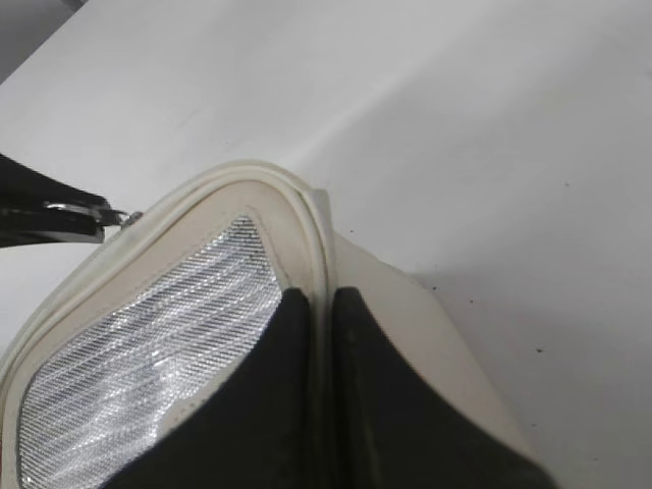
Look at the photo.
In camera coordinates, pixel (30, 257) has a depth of 41 cm.
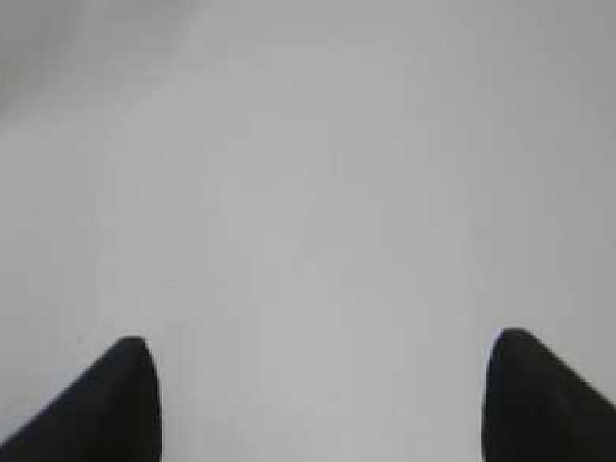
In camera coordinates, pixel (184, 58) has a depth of 47 cm.
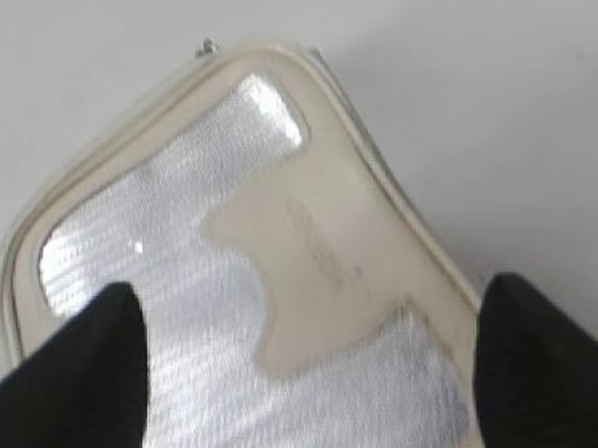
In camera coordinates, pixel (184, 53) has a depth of 48 cm.
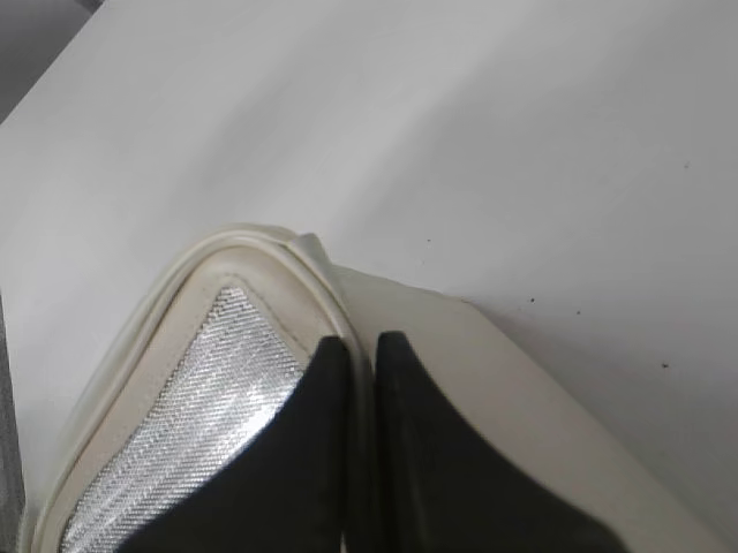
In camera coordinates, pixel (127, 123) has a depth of 43 cm.
